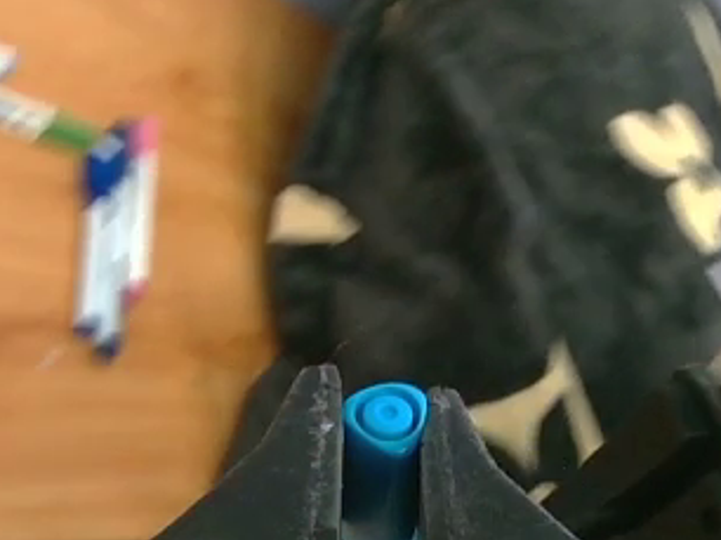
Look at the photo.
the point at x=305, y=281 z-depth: 53.2cm
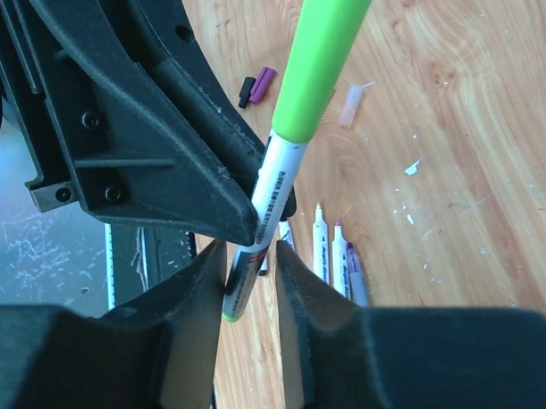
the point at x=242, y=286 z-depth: 12.7cm
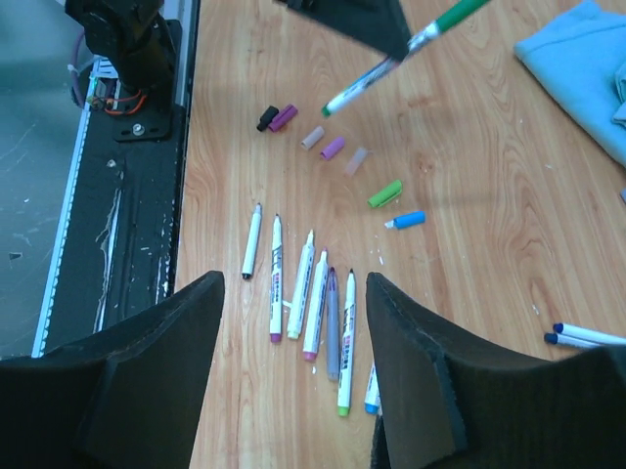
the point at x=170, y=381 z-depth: 9.1cm
